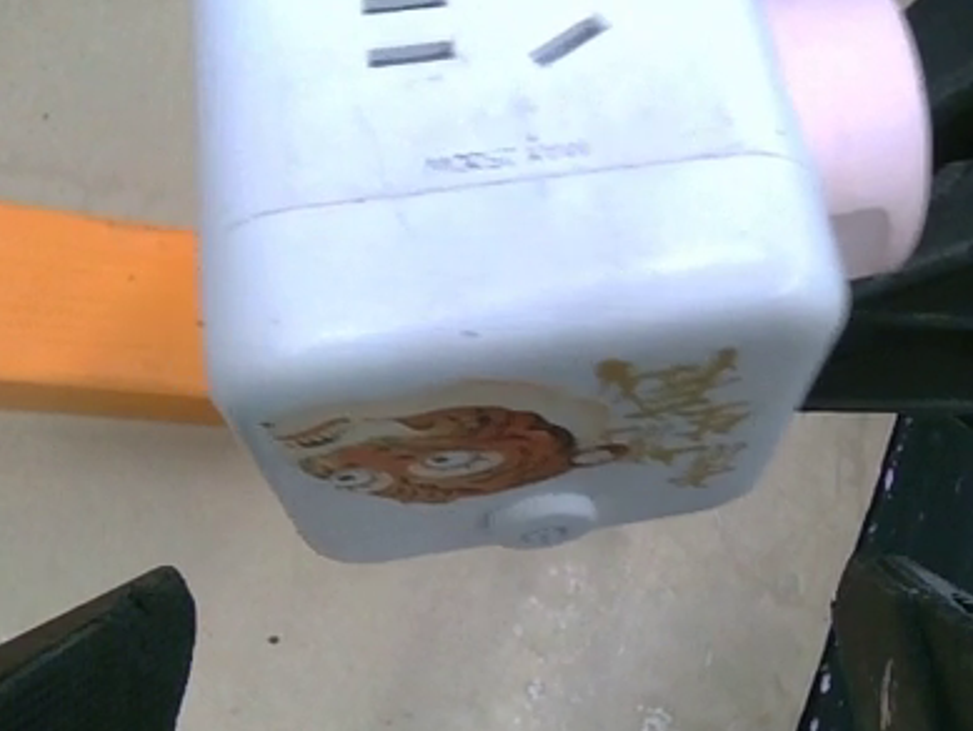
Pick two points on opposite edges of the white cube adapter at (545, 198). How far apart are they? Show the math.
Real size: about 5.3 cm
Opposite edges: (201, 229), (816, 175)
Size in pixels = sqrt((816 - 201)^2 + (229 - 175)^2) = 617 px
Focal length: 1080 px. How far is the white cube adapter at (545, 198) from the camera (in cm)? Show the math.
Distance from the camera = focal length * real size / size in pixels = 1080 * 5.3 / 617 = 9.3 cm
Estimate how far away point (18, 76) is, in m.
0.328
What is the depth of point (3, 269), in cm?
28.0
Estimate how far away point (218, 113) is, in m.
0.095
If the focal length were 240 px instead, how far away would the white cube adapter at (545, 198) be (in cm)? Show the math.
Distance from the camera = focal length * real size / size in pixels = 240 * 5.3 / 617 = 2.1 cm
